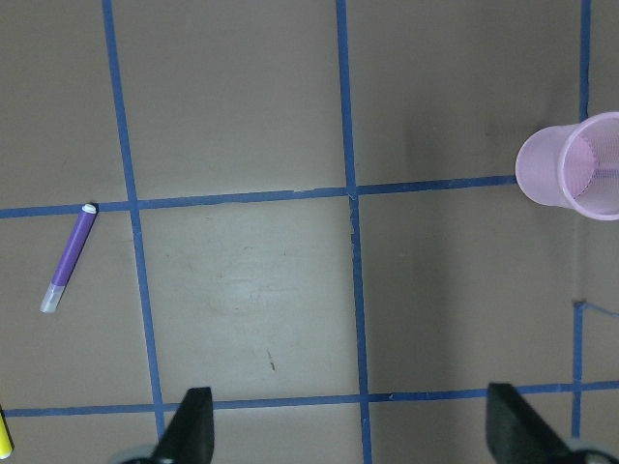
> remaining gripper advance to the purple pen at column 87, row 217? Roughly is fine. Reply in plain English.
The approach depth from the fingertips to the purple pen is about 13 inches.
> Would the gripper have to move left or right to meet the purple pen? Reply in plain English.
The purple pen lies to the gripper's left.
